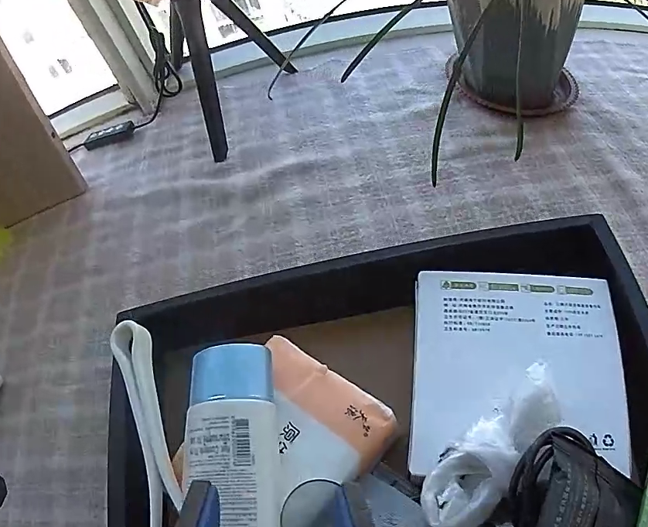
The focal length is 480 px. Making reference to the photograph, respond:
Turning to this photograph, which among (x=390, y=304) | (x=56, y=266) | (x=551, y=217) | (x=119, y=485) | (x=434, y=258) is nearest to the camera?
(x=119, y=485)

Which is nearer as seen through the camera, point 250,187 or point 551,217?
point 551,217

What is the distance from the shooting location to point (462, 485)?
17.3 centimetres

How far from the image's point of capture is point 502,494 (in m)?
0.169

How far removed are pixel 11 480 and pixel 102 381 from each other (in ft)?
0.351

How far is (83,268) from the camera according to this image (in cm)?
37.1

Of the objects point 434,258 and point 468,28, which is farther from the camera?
point 468,28

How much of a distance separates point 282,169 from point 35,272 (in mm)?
244

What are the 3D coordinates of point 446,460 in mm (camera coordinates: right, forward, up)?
(51, 176, -77)

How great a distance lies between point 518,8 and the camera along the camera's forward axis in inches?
11.68

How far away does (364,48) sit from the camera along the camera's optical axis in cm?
44.0

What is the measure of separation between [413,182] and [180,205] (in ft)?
0.619

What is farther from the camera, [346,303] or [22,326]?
[22,326]

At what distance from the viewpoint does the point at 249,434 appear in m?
0.188

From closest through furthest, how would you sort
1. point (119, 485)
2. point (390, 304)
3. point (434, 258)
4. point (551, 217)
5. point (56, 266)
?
point (119, 485) < point (434, 258) < point (390, 304) < point (551, 217) < point (56, 266)

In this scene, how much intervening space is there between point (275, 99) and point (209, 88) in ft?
0.286

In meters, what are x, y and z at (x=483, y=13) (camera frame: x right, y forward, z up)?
(0.121, 0.310, 0.193)

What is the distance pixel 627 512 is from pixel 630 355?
0.295ft

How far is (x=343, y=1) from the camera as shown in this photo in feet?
1.565

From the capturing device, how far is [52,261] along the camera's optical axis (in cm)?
38.7

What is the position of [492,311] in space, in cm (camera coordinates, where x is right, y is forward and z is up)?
(8.9, 24.1, -2.2)

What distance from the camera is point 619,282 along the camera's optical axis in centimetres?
22.9

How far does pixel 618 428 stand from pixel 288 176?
293 mm
